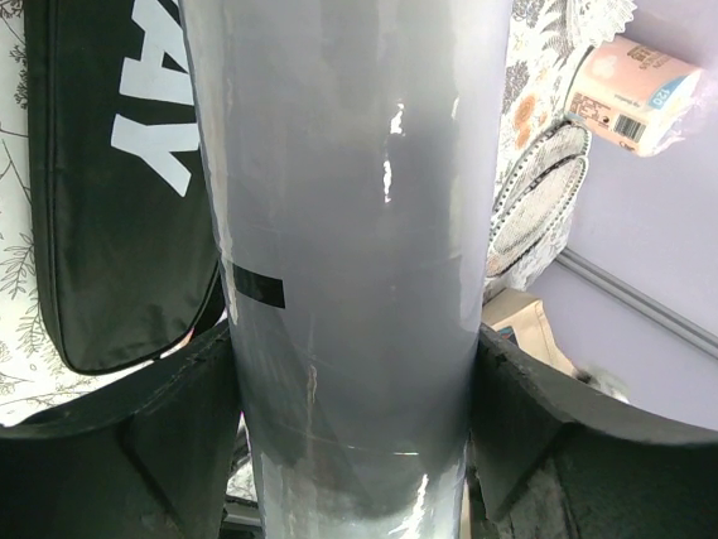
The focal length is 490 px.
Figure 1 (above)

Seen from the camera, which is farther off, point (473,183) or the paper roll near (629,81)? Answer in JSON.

{"result": "paper roll near (629,81)"}

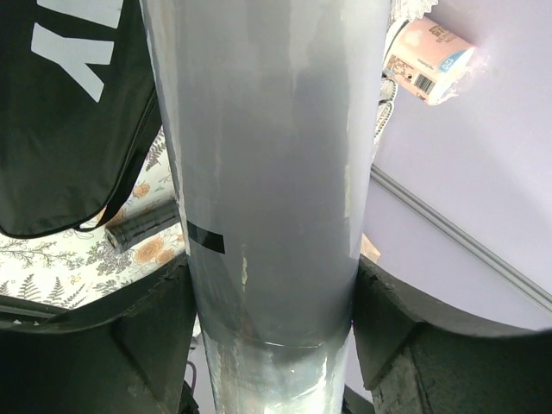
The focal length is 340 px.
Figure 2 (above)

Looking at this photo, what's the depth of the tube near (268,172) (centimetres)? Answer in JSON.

{"result_cm": 8.2}

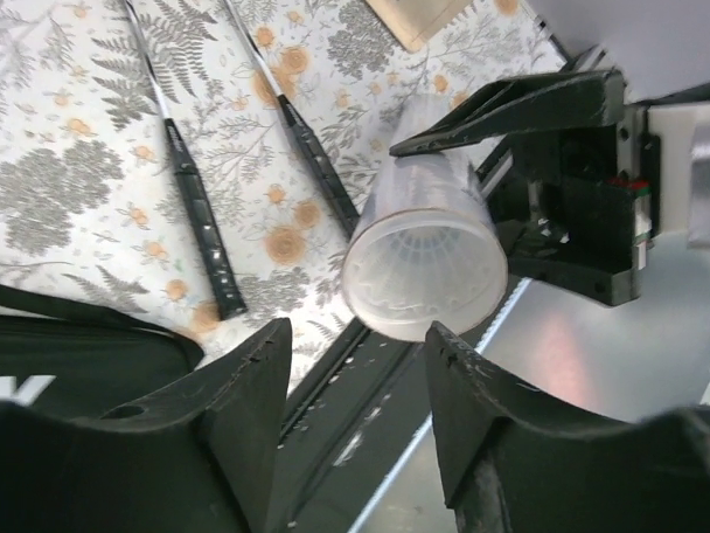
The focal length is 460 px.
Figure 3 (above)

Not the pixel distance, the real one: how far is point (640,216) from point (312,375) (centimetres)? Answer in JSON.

{"result_cm": 35.3}

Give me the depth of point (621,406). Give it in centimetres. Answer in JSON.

{"result_cm": 63.9}

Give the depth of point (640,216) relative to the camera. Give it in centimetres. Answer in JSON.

{"result_cm": 21.2}

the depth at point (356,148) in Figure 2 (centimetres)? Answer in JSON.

{"result_cm": 9.0}

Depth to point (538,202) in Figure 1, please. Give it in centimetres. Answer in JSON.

{"result_cm": 73.1}

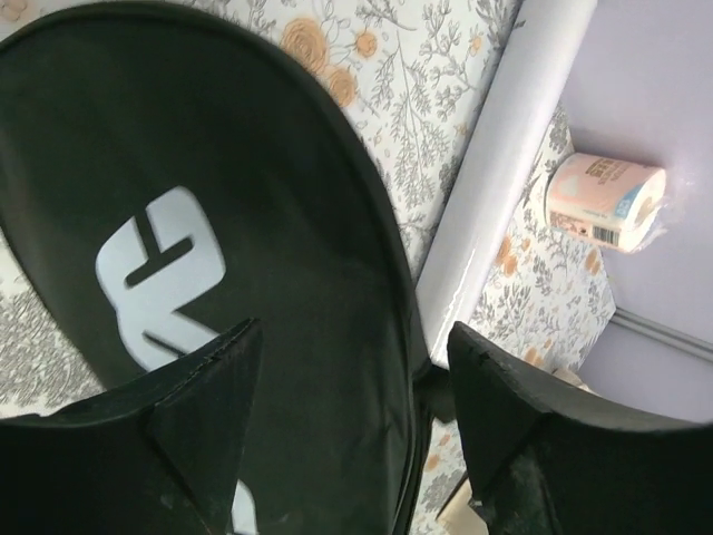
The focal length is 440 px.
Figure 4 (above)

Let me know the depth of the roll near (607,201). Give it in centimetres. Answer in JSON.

{"result_cm": 51.9}

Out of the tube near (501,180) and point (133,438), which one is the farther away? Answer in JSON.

{"result": "tube near (501,180)"}

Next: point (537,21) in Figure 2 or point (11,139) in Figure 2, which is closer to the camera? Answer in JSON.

{"result": "point (11,139) in Figure 2"}

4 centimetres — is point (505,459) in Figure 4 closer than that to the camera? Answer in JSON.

{"result": false}

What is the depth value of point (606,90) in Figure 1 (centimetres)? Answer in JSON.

{"result_cm": 55.6}

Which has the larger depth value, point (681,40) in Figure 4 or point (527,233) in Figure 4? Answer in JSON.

{"result": "point (527,233) in Figure 4"}

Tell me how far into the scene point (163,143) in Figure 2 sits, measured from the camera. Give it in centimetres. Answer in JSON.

{"result_cm": 33.1}

